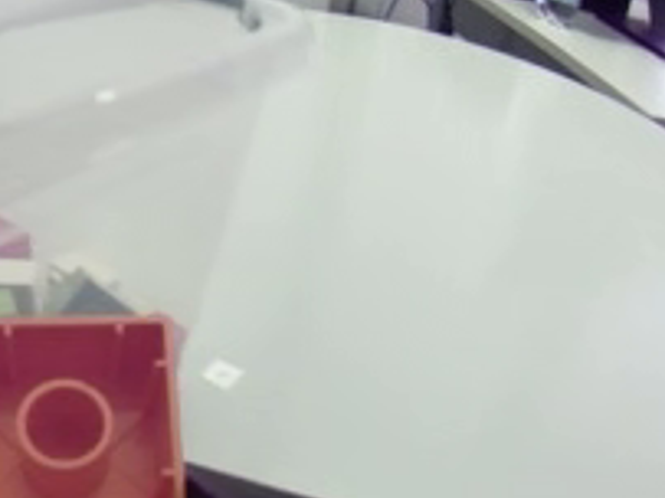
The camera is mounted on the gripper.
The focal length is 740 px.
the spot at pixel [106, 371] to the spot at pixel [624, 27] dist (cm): 144
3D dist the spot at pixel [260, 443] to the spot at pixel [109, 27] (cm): 19
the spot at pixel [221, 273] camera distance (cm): 42
